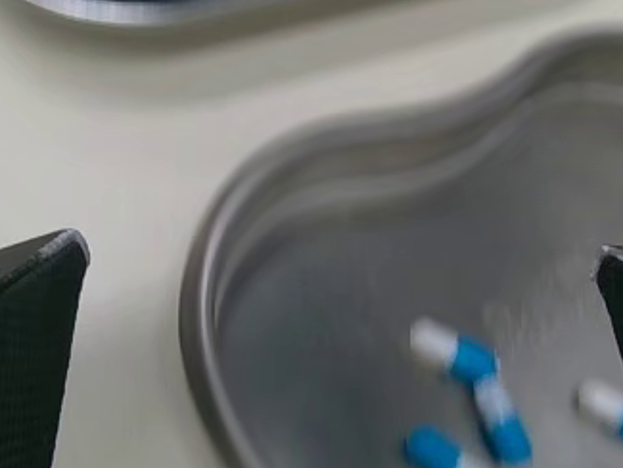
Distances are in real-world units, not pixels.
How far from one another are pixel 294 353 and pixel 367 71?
0.268 feet

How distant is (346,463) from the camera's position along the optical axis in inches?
5.95

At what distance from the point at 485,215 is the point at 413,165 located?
0.073 ft

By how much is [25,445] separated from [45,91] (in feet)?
0.391

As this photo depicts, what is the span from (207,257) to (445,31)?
10.3 cm

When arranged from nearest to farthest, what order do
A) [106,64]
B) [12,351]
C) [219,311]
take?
[12,351], [219,311], [106,64]

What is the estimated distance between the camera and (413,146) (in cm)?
18.4

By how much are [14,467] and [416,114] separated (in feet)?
0.459

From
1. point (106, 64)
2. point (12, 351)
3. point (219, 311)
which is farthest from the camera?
point (106, 64)

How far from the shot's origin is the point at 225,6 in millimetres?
180

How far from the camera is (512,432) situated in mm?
164

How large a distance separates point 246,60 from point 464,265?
0.076m

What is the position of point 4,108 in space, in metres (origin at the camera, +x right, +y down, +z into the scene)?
(-0.073, -0.030, 0.173)

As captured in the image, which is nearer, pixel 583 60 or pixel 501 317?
pixel 501 317

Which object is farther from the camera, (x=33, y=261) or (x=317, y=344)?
(x=317, y=344)

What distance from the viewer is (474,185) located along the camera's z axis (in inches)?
7.48

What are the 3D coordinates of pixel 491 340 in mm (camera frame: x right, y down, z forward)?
(41, 25, 175)

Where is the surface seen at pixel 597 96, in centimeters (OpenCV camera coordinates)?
(7.9, -3.8, 20.9)

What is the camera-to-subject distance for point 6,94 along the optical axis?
0.175m

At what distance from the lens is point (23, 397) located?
0.078 meters

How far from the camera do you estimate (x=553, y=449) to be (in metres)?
0.166

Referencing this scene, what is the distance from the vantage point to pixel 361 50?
202mm
